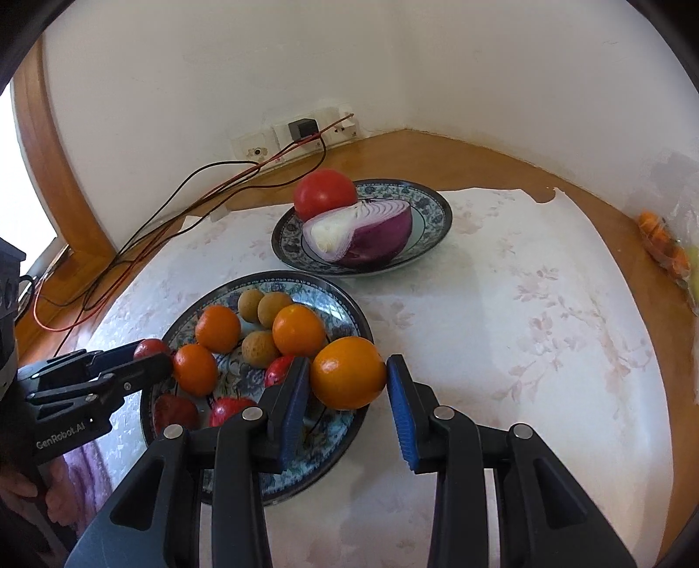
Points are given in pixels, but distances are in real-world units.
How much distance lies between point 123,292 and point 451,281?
430mm

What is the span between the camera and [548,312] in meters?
0.150

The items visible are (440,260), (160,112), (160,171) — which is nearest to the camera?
(440,260)

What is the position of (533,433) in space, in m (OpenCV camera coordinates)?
(0.058, 0.044, 0.062)

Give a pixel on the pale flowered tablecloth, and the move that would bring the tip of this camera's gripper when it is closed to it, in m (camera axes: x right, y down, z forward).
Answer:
(524, 306), offset (0.124, -0.029, 0.031)

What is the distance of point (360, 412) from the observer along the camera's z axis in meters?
0.123

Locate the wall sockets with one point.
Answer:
(281, 135)

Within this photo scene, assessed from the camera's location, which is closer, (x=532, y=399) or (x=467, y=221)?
(x=532, y=399)

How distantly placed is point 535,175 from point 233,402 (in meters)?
0.474

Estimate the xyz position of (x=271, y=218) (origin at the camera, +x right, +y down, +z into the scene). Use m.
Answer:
(-0.103, -0.102, 0.336)

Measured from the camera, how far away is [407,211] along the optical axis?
175mm

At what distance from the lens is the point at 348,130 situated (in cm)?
53.1

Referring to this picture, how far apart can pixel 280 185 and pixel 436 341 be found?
37.9cm

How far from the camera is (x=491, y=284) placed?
181 millimetres

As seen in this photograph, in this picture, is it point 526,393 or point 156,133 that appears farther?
point 156,133

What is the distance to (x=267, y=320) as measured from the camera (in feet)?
0.567

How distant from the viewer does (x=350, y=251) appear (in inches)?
6.89

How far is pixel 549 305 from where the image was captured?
153mm

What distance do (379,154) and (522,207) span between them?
0.305 m
